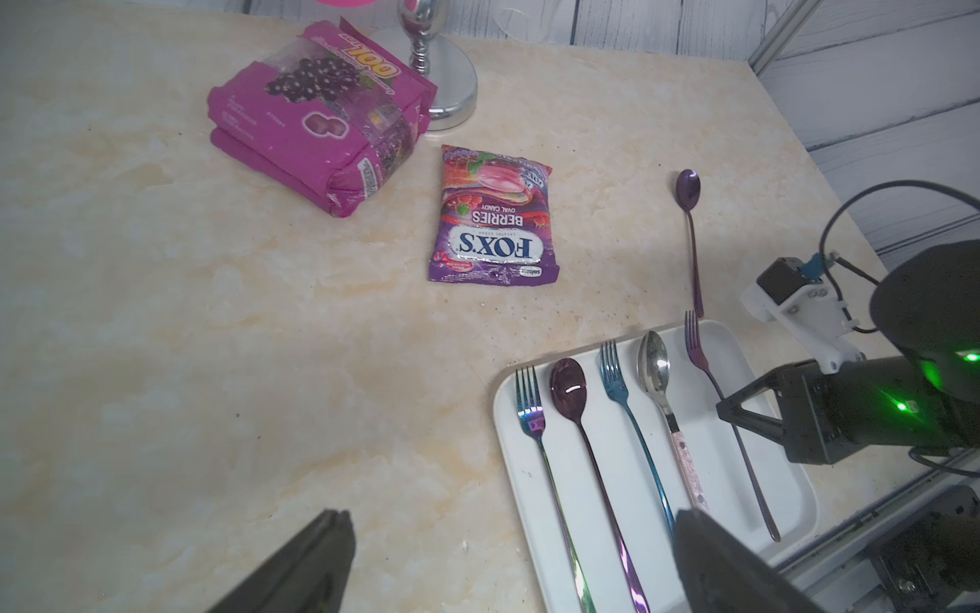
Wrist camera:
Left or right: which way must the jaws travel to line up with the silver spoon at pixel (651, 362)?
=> Going by the photo, right.
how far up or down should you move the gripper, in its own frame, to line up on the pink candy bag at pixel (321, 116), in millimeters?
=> You'd move 100 millimeters up.
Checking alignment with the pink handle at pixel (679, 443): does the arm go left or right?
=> Right.
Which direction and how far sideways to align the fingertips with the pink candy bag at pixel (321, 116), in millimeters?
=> That's 150 millimeters to the left.
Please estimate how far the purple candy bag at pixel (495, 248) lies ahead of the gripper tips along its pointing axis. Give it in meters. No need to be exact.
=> 0.27 meters.
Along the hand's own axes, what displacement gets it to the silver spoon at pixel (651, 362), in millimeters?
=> Shift 153 millimeters to the right, 104 millimeters down and 223 millimeters forward.
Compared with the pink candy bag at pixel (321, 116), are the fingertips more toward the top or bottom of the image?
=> The fingertips are nearer the bottom of the image than the pink candy bag at pixel (321, 116).
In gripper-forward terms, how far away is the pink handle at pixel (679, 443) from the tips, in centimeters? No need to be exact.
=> 18 centimeters along the approach axis.
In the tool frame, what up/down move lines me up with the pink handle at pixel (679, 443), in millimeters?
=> In the gripper's frame, the vertical correction needed to align with the pink handle at pixel (679, 443) is 161 millimeters down.
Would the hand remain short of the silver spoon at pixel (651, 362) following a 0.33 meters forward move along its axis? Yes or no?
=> No
